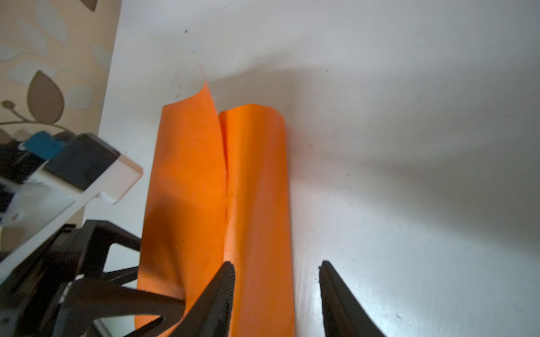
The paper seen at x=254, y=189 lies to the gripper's left.
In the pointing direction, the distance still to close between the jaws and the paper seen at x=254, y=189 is 0.065 meters.
